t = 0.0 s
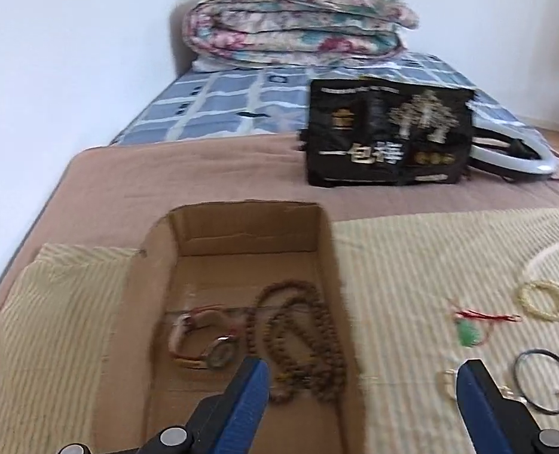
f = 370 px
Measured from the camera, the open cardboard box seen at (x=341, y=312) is 26.6 cm away.
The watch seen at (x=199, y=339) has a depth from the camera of 30.8 cm.
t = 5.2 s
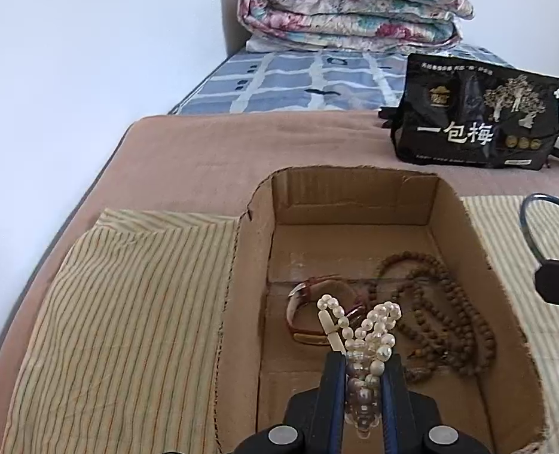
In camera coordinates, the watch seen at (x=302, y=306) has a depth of 28.3 cm.
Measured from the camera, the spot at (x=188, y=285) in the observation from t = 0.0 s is 35.9 cm away.
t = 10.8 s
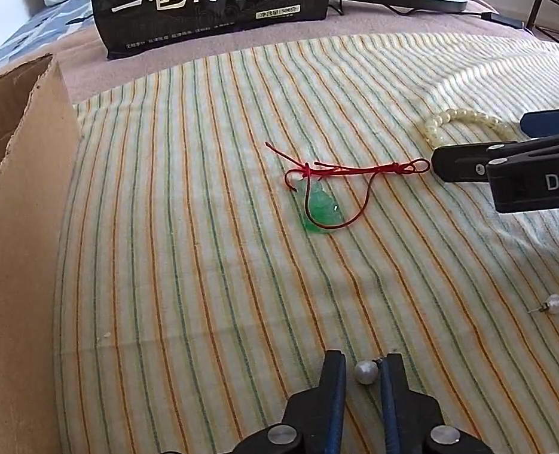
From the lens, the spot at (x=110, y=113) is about 23.4 cm away.
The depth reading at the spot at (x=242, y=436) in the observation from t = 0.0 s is 8.4 cm.
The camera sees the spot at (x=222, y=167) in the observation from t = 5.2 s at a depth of 47.8 cm.
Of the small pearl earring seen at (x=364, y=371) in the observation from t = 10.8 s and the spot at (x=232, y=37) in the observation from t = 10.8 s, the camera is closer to the small pearl earring seen at (x=364, y=371) in the observation from t = 10.8 s.
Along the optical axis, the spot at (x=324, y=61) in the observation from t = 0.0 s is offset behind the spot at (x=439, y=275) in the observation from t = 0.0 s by 77.0 cm.
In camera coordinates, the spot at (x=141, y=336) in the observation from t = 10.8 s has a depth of 12.8 cm.
